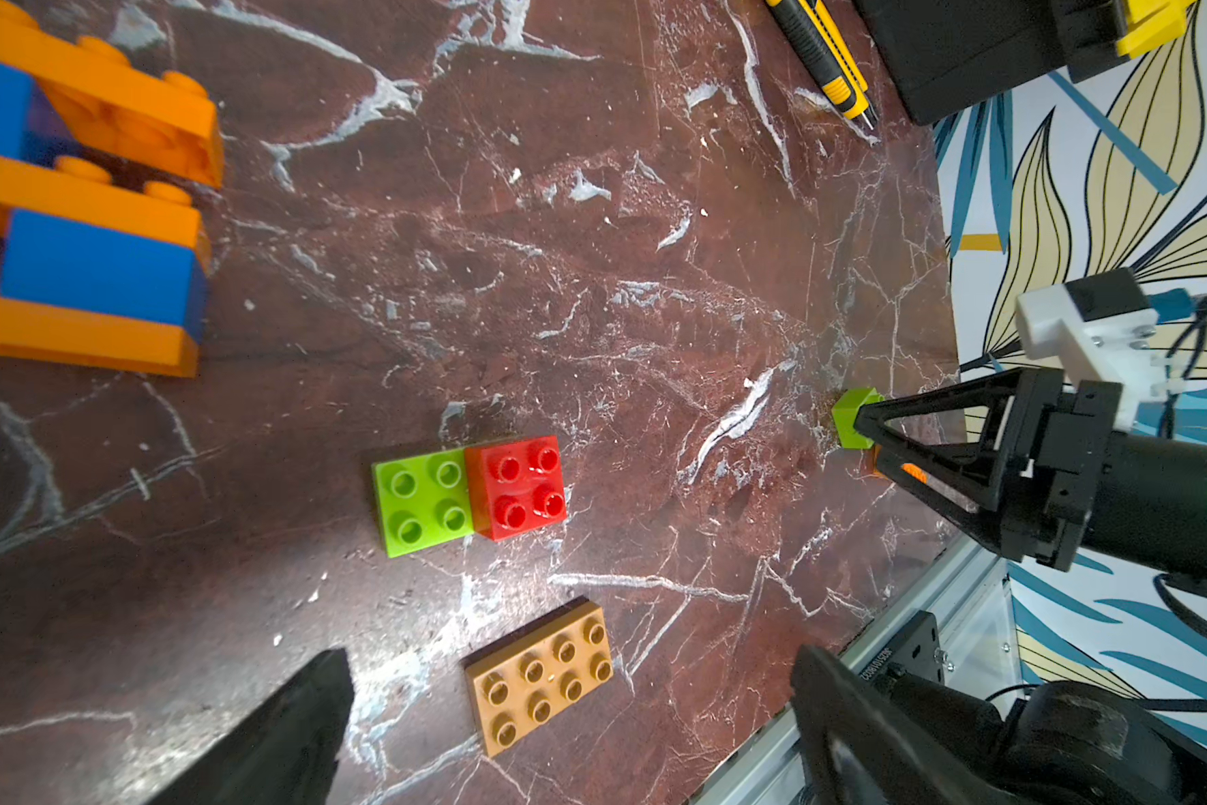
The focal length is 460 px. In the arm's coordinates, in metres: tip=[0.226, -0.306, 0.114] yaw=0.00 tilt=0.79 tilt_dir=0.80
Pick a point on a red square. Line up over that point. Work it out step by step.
Red square: at (517, 486)
Where the gripper would land: (421, 562)
Error right in the image ≈ 0.026 m
Error up in the image ≈ 0.028 m
Image right, in the arm's axes = (cos(yaw), sin(yaw)) = (cos(0.00), sin(0.00)) = (1.000, 0.000)
Image up, in the arm's axes = (-sin(yaw), cos(yaw)) = (0.000, 1.000)
Move = error right × image right + error up × image up = 0.026 × (1.000, 0.000) + 0.028 × (0.000, 1.000) = (0.026, 0.028) m
New position = tip + move = (0.226, -0.306) + (0.026, 0.028) = (0.252, -0.278) m
Distance to move = √(0.026² + 0.028²) = 0.038 m
Already lined up (within 0.02 m)? 0.038 ≥ 0.02, so no
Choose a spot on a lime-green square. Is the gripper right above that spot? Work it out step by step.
Lime-green square: at (421, 503)
Where the gripper would land: (421, 562)
Error right in the image ≈ -0.003 m
Error up in the image ≈ 0.023 m
Image right, in the arm's axes = (cos(yaw), sin(yaw)) = (cos(0.00), sin(0.00)) = (1.000, 0.000)
Image up, in the arm's axes = (-sin(yaw), cos(yaw)) = (0.000, 1.000)
Move = error right × image right + error up × image up = -0.003 × (1.000, 0.000) + 0.023 × (0.000, 1.000) = (-0.003, 0.023) m
New position = tip + move = (0.226, -0.306) + (-0.003, 0.023) = (0.223, -0.283) m
Distance to move = √((-0.003)² + 0.023²) = 0.023 m
Lined up (within 0.02 m)? 0.023 ≥ 0.02, so no
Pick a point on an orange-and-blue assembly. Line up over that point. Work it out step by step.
Orange-and-blue assembly: at (58, 212)
Where the gripper would land: (421, 562)
Error right in the image ≈ -0.093 m
Error up in the image ≈ 0.093 m
Image right, in the arm's axes = (cos(yaw), sin(yaw)) = (cos(0.00), sin(0.00)) = (1.000, 0.000)
Image up, in the arm's axes = (-sin(yaw), cos(yaw)) = (0.000, 1.000)
Move = error right × image right + error up × image up = -0.093 × (1.000, 0.000) + 0.093 × (0.000, 1.000) = (-0.093, 0.093) m
New position = tip + move = (0.226, -0.306) + (-0.093, 0.093) = (0.133, -0.213) m
Distance to move = √((-0.093)² + 0.093²) = 0.132 m
Already lined up (within 0.02 m)? 0.132 ≥ 0.02, so no
